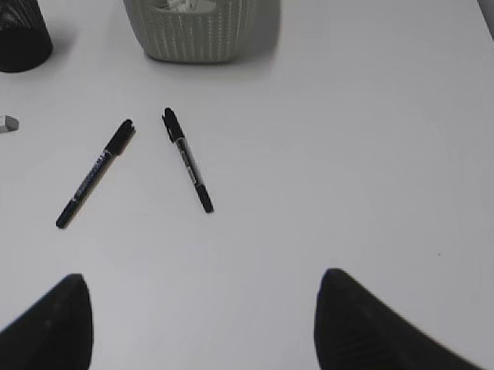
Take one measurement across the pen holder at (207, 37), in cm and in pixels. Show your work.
Real span ≈ 12.3 cm
Opposite edges: (134, 31), (247, 31)
Apparent span = 247 - 134 = 113 px
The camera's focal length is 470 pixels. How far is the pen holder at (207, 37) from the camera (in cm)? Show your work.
Distance = focal length × real span / apparent span = 470 × 12.3 / 113 = 51.2 cm
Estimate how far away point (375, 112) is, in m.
0.483
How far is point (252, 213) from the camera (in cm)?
41.6
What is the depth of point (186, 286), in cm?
37.7
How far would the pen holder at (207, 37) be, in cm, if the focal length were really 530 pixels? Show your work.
Distance = focal length × real span / apparent span = 530 × 12.3 / 113 = 57.7 cm
